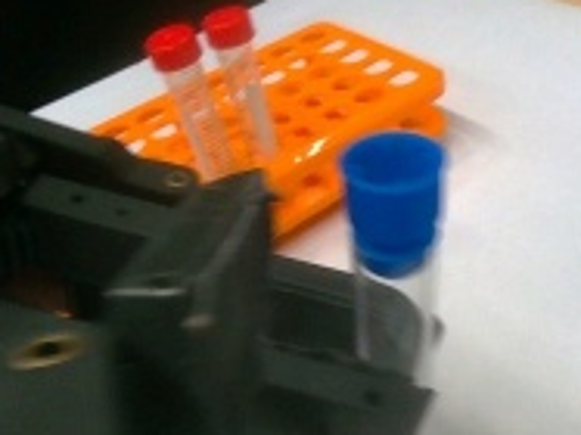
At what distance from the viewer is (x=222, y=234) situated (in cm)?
8.2

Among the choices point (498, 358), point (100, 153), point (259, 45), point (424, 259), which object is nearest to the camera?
point (424, 259)

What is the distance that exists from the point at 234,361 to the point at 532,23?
1.490 ft

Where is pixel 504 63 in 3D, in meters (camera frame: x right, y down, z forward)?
(0.144, -0.103, 0.434)

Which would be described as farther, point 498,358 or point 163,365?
point 498,358

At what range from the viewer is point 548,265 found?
0.968 ft

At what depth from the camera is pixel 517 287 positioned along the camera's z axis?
29.0 cm

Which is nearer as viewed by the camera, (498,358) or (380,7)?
(498,358)

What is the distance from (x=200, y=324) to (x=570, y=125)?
0.35m

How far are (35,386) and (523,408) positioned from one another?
220 millimetres

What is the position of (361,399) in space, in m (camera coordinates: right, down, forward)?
(0.013, 0.031, 0.118)

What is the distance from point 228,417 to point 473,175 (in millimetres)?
299

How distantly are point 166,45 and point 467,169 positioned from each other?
6.88 inches

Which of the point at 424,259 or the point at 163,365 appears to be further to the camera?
the point at 424,259

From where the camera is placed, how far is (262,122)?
318 millimetres

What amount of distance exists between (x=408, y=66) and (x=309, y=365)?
27.4cm

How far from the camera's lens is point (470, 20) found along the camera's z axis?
492mm

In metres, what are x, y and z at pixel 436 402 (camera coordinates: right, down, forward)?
(0.057, 0.071, 0.259)

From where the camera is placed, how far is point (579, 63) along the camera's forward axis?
1.352ft

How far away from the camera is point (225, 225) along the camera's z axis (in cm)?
8.4

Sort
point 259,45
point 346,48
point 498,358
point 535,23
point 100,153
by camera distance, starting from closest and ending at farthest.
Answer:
point 100,153
point 498,358
point 346,48
point 535,23
point 259,45

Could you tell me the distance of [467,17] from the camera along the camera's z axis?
499mm

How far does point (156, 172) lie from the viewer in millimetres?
158
